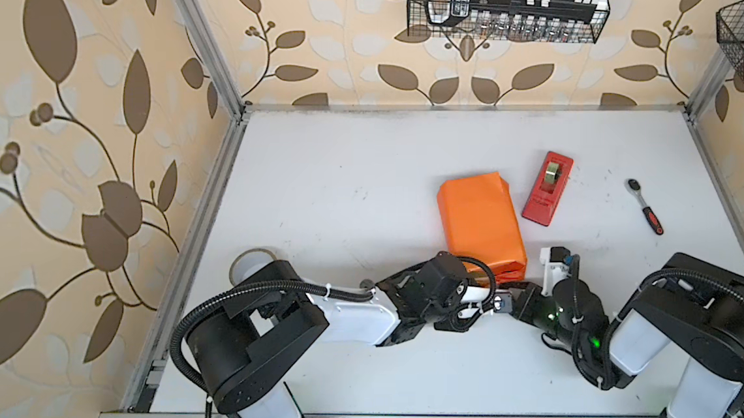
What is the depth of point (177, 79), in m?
1.02
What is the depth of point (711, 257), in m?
0.96
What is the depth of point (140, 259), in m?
0.89
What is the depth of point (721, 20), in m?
0.86
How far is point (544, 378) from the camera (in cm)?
82.4
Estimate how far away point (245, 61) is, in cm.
115.6
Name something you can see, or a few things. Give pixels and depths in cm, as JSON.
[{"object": "ratchet wrench red handle", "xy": [633, 184], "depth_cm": 106.0}, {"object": "socket set black rail", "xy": [517, 8], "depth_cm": 85.5}]
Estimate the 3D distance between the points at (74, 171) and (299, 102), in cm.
58.5
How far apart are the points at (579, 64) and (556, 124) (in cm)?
15.5
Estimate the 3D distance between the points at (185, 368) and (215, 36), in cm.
83.6
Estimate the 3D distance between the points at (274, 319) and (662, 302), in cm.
42.2
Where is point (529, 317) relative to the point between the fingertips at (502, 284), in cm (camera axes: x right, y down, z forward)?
3.3, 3.1, -9.4
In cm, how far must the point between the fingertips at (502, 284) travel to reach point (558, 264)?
13.2
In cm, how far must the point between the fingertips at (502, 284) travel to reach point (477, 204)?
16.4
